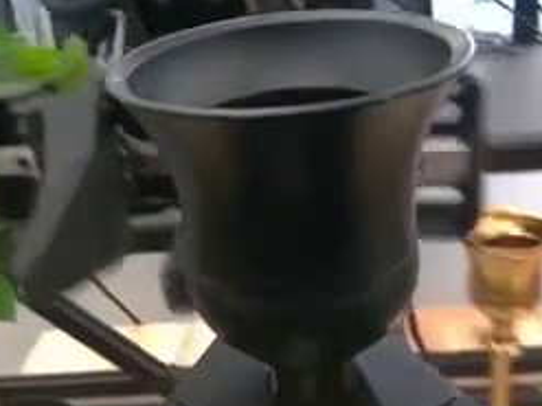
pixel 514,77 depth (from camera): 111.4 cm.
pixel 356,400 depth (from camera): 7.8 cm.
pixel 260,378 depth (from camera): 7.9 cm.
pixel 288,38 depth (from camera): 9.1 cm.
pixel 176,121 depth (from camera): 6.7 cm.
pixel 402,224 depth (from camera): 7.7 cm.
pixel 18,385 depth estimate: 70.7 cm.
